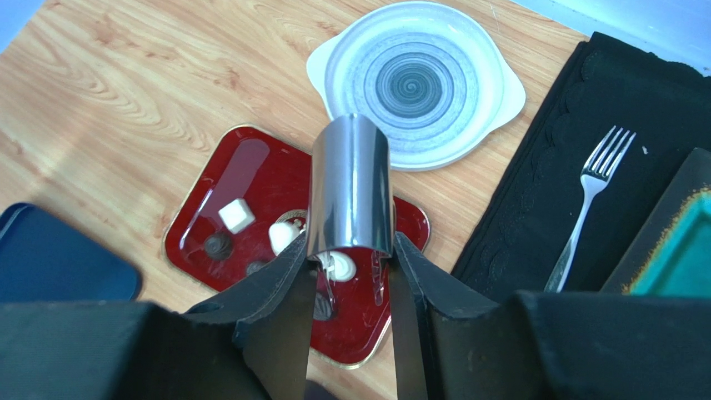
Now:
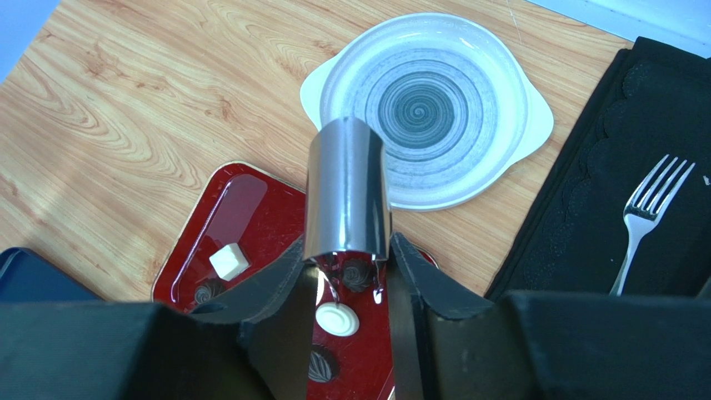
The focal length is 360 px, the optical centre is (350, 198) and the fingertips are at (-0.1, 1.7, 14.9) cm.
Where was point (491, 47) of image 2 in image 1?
[475, 34]
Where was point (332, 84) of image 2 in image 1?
[335, 61]
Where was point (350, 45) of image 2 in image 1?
[351, 27]
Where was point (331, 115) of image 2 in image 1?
[334, 88]
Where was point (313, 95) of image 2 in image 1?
[318, 71]
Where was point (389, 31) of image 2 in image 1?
[386, 16]
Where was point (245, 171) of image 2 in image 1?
[251, 134]
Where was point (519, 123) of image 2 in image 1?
[496, 99]
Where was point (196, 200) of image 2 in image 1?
[205, 161]
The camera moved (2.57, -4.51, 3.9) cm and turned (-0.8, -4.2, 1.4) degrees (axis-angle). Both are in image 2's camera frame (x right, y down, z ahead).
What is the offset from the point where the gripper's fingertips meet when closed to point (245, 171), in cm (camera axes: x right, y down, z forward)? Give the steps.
In image 1: (251, 134)
Lens distortion: small
With the camera's turn undone = (251, 134) rotated by (0.8, 4.2, -1.4) degrees = (277, 132)
Parallax in y = 132 - 171 = -39 px
Pixels from centre = 132 - 198 = -66 px
Depth = (focal length * move down - pixels from centre * move ahead) / parallax = (360 * (-4.51) - (-66) * 3.9) / (-39) = (-1623.6 - (-257.4)) / (-39) = -1366.2 / (-39) = 35.0 cm
Right of the camera = (x - centre x) * depth / focal length = (245 - 350) * 35.0 / 360 = -10.2 cm
Down from the camera = (y - centre y) * depth / focal length = (171 - 198) * 35.0 / 360 = -2.6 cm
From the fingertips = (right, down, depth) - fingertips = (-10.2, -2.6, 35.0) - (-0.1, 1.7, 14.9) = (-10.1, -4.3, 20.1) cm
Would closing now pinch that exact spot? no
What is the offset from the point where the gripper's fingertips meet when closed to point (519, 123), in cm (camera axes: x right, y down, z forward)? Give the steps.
In image 1: (496, 99)
Lens distortion: small
With the camera's turn undone = (496, 99) rotated by (0.8, 4.2, -1.4) degrees = (526, 86)
Parallax in y = 86 - 123 = -37 px
Pixels from centre = 86 - 198 = -112 px
Depth = (focal length * move down - pixels from centre * move ahead) / parallax = (360 * (-4.51) - (-112) * 3.9) / (-37) = (-1623.6 - (-436.8)) / (-37) = -1186.8 / (-37) = 32.1 cm
Right of the camera ~ 15.2 cm
Down from the camera ~ -6.8 cm
From the fingertips = (right, down, depth) - fingertips = (15.2, -6.8, 32.1) - (-0.1, 1.7, 14.9) = (15.3, -8.5, 17.2) cm
Would closing now pinch that exact spot? no
